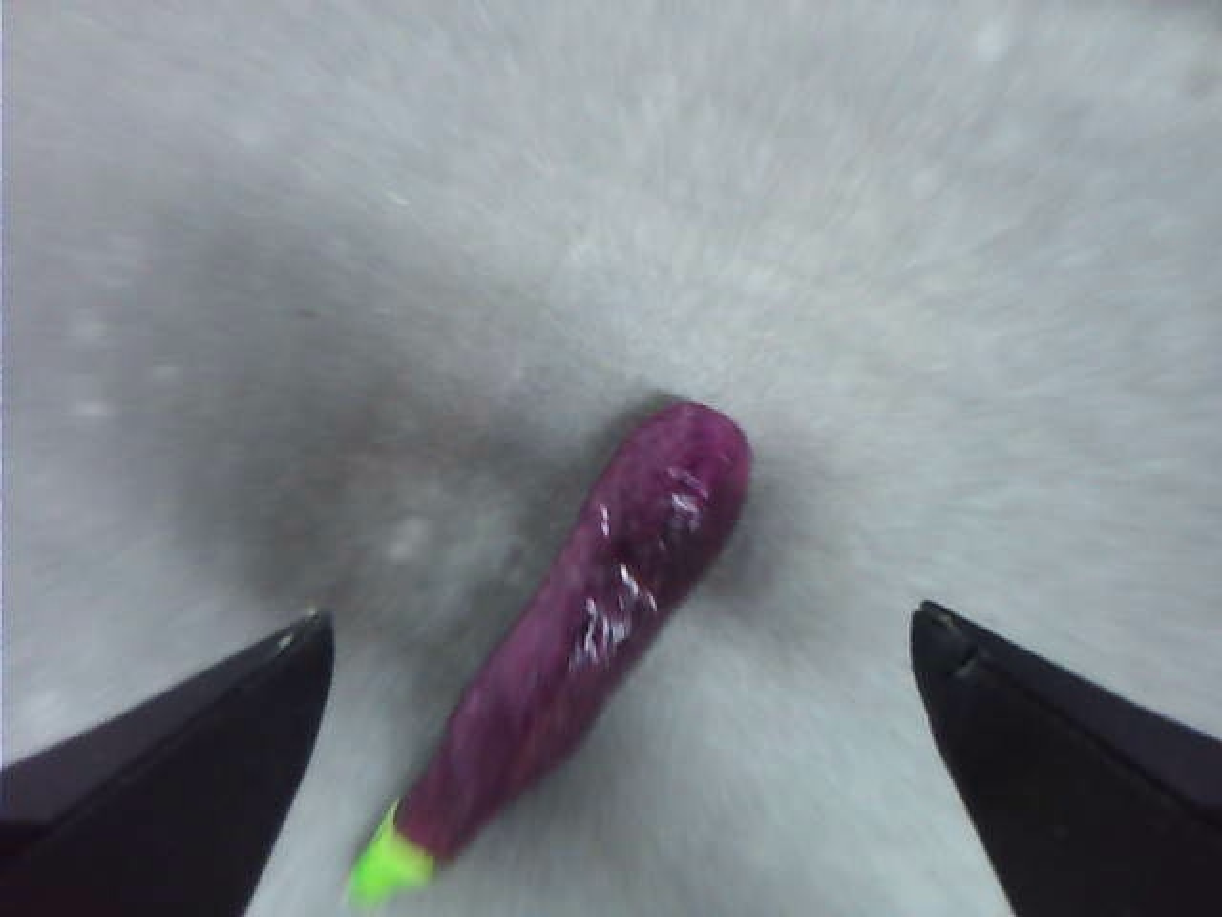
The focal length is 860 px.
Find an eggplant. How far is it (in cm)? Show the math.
Location: (602, 619)
Endpoints: (429, 877), (723, 415)
Size in the image = √((723 − 429)² + (877 − 415)²) = 548 px
True size ≈ 16.2 cm
Distance from the camera = focal length × true size ÷ size in the image = 860 × 16.2 ÷ 548 = 25.4 cm
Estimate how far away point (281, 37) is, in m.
0.349
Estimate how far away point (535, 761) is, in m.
0.249
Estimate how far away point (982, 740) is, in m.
0.112
